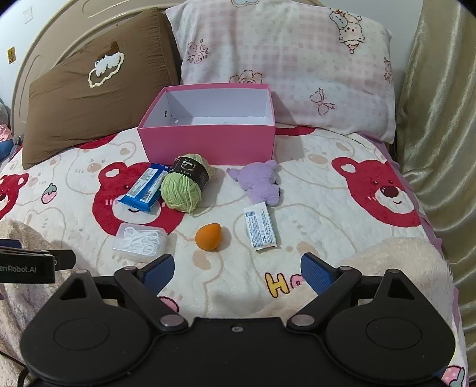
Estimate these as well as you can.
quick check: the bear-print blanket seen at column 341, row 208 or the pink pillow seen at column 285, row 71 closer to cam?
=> the bear-print blanket
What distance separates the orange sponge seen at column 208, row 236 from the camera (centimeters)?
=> roughly 35.1 cm
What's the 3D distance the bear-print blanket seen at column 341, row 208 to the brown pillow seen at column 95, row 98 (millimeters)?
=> roughly 725 mm
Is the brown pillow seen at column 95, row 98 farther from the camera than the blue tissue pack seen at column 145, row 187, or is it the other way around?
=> the brown pillow
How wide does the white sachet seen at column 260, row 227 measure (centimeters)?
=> roughly 4.2 cm
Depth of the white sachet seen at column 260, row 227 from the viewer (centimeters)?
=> roughly 36.6 cm
